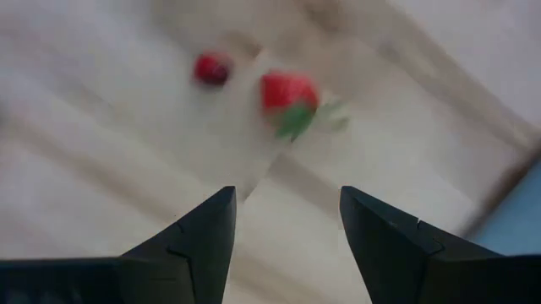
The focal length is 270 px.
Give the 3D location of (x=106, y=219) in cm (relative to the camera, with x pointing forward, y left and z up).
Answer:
(18.8, 11.2, -4.7)

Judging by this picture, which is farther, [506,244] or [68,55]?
[506,244]

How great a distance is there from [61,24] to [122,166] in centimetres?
8.9

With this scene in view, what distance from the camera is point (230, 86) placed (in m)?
0.165

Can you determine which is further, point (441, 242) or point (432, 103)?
point (432, 103)

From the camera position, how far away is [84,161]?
6.98 inches

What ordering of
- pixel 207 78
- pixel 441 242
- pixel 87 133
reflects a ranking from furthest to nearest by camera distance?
1. pixel 87 133
2. pixel 207 78
3. pixel 441 242

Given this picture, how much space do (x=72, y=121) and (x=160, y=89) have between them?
0.198 feet

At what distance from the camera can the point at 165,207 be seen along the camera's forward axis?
185mm

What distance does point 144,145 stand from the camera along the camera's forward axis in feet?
0.573

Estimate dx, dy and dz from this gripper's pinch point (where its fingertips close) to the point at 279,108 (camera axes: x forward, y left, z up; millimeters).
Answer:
(35, 5, 41)

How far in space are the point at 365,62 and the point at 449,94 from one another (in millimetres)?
56

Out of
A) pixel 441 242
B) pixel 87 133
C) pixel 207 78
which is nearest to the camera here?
pixel 441 242

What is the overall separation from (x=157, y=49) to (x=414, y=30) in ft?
0.490

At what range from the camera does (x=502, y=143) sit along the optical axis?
0.174 meters

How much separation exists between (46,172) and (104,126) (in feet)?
0.175

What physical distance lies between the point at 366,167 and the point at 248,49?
0.104 m

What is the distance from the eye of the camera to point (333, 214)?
18.7cm

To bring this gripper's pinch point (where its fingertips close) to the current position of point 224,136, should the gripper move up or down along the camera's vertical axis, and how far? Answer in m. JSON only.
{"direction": "up", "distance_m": 0.028}

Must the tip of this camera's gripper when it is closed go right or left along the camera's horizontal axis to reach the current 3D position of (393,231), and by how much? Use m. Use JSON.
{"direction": "right", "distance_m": 0.022}

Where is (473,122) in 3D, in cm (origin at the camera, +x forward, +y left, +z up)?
(17.1, -12.9, 1.8)

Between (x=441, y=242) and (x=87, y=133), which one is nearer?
(x=441, y=242)

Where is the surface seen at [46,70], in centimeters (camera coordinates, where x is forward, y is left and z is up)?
(16.3, 13.3, 4.8)

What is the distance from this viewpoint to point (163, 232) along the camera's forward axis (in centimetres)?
6.8

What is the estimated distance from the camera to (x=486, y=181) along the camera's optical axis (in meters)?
0.181

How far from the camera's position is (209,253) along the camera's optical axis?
0.225ft

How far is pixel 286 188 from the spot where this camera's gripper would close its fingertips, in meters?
0.073
